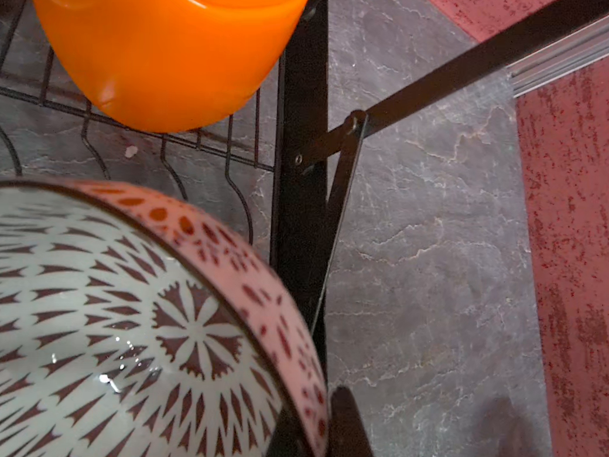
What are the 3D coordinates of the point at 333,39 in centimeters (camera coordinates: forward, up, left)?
(32.5, 15.2, -2.5)

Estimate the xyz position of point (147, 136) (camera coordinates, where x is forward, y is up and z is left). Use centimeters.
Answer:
(20.8, 4.6, 8.3)

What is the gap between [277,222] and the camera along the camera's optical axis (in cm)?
22.8

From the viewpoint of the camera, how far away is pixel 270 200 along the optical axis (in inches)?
9.28

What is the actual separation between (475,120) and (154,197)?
1.460 feet

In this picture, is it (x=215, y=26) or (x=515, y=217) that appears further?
(x=515, y=217)

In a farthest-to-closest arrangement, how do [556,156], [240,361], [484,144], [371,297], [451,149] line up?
1. [556,156]
2. [484,144]
3. [451,149]
4. [371,297]
5. [240,361]

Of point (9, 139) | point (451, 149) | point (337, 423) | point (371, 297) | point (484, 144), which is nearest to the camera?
point (337, 423)

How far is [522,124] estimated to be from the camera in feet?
1.888

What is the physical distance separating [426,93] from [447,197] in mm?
256

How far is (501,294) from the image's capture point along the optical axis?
0.413 m

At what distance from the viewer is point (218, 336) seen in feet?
0.426

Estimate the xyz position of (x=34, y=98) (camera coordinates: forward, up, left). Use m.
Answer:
(0.171, 0.054, 0.118)

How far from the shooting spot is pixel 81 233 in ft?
0.368

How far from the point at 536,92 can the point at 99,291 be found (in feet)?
2.081

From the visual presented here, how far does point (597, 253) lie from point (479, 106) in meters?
0.216

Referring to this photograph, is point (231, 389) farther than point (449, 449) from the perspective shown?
No

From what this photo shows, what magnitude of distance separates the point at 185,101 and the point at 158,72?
0.071ft

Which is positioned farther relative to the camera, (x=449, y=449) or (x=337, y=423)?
(x=449, y=449)

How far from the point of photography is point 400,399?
11.89 inches

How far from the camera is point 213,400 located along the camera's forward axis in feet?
0.449

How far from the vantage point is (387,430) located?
290 mm

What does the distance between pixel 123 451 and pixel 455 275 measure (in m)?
0.308
